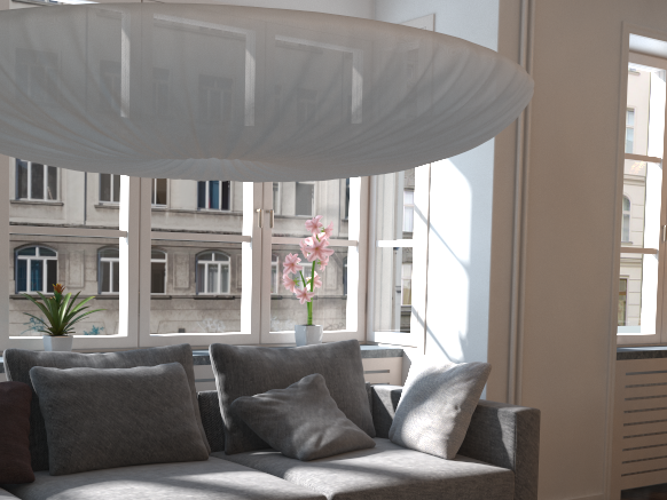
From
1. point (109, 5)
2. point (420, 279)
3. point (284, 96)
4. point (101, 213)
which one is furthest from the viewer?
point (101, 213)

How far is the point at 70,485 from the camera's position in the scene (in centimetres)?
350

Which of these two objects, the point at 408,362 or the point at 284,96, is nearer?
the point at 284,96

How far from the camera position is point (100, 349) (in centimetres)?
472

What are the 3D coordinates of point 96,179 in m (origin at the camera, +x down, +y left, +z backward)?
(-3.72, 12.47, -53.57)

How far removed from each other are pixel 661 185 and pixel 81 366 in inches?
144

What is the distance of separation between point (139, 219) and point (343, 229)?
49.7 meters

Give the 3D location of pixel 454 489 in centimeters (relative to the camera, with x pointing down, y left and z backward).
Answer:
(95, -48, -397)

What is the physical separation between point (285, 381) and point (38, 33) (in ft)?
9.62

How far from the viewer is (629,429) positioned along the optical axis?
18.1ft

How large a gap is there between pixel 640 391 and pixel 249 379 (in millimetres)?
2355

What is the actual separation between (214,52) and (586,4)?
3.95m

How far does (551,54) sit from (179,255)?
49386mm

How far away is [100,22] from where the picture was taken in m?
1.70

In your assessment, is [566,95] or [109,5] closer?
[109,5]

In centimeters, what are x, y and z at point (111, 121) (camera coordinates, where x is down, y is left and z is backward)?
(-24, 42, -192)

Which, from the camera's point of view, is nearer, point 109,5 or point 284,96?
point 109,5

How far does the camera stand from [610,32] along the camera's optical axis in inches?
212

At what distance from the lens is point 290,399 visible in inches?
171

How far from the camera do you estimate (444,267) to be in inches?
203

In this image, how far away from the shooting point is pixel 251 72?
1764mm

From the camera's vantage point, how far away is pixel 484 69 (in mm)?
1971

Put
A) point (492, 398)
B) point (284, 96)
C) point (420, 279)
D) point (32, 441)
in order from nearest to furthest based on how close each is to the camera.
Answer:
point (284, 96), point (32, 441), point (492, 398), point (420, 279)
